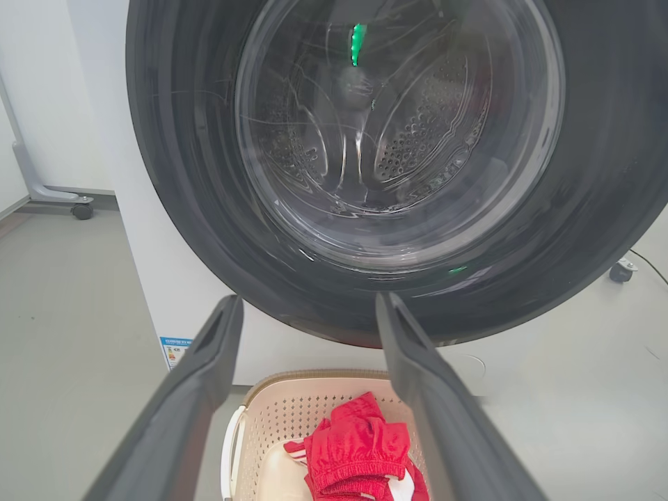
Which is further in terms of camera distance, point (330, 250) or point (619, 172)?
point (330, 250)

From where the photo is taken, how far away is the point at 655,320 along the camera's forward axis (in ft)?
2.82

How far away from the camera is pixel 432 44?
315 millimetres

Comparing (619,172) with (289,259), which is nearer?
(619,172)

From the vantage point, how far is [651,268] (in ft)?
3.43

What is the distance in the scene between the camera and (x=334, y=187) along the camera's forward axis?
0.40 meters

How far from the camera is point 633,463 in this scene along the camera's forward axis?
0.55 m

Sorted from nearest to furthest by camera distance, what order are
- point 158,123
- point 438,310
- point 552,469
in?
1. point 158,123
2. point 438,310
3. point 552,469

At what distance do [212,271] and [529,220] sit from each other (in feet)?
1.11

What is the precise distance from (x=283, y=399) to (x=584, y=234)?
389 millimetres

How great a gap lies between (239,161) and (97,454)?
1.551ft

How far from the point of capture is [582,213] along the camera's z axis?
30.6 centimetres

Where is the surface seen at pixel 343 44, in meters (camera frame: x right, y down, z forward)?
(0.010, -0.193, 0.310)

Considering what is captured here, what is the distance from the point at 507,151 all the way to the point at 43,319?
33.49 inches

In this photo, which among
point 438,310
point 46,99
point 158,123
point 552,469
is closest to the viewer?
point 158,123

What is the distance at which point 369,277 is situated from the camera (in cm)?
39.0

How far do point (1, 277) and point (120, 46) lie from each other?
30.25 inches

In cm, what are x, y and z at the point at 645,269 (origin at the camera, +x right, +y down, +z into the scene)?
(92.9, 5.7, 104.0)

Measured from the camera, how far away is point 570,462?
1.771 feet

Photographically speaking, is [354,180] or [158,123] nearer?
[158,123]

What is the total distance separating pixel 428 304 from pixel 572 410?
0.46m

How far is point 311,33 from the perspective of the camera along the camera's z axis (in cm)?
29.8

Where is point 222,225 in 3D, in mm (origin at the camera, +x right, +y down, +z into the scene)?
(-119, -26, 352)
